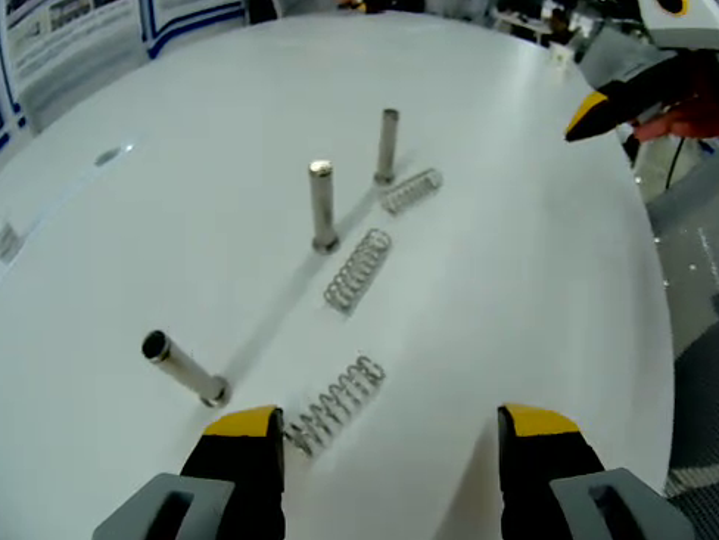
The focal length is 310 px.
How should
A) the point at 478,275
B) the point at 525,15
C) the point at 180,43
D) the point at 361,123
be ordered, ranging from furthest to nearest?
the point at 525,15
the point at 180,43
the point at 361,123
the point at 478,275

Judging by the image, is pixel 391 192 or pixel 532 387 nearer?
pixel 532 387

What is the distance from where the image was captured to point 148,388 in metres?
0.13

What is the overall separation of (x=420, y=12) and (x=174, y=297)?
2380mm

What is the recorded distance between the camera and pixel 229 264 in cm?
17.9

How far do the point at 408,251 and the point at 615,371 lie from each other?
0.15m

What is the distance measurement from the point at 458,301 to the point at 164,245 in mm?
196

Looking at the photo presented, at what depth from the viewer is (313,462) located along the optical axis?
0.12m

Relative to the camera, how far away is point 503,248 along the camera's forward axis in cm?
19.2

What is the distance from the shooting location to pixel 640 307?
0.528ft

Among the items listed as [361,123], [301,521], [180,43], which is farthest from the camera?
[180,43]

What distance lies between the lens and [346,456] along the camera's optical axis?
0.12m

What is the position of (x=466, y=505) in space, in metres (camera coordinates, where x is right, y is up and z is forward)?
(0.044, -0.103, 0.102)

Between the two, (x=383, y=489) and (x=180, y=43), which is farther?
(x=180, y=43)

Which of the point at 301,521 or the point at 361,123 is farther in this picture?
the point at 361,123

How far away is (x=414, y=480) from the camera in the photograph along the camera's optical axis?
0.364 feet

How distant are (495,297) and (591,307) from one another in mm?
73

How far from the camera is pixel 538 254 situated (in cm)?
19.0

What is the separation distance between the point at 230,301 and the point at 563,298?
0.661 ft

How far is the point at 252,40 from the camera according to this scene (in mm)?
623

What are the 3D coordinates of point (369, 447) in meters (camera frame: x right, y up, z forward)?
(0.003, -0.077, 0.121)

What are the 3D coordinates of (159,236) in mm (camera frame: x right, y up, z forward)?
(-146, 23, 193)

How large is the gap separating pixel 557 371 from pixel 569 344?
2.0 cm
